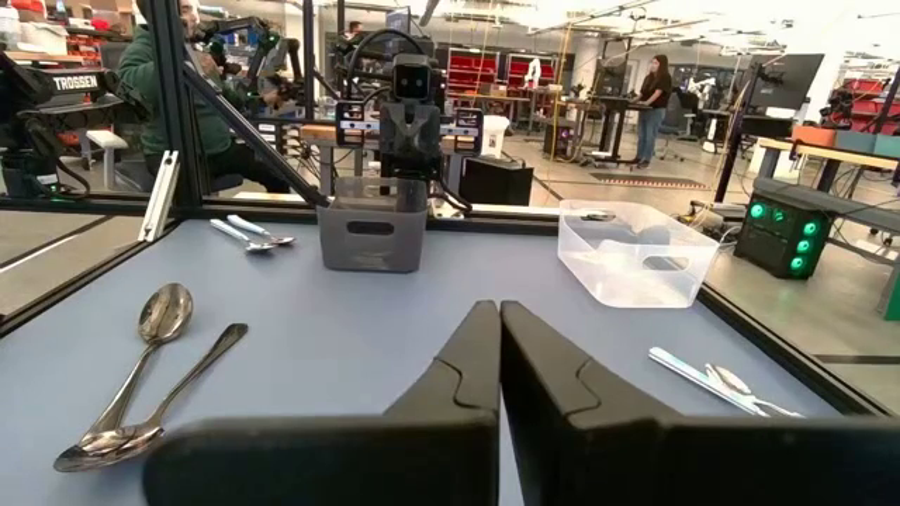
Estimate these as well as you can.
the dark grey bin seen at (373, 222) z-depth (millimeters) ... 537
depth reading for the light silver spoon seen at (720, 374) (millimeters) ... 421
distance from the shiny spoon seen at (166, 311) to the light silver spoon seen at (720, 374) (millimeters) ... 513
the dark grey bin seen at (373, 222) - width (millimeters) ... 125
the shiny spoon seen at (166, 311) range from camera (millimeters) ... 419
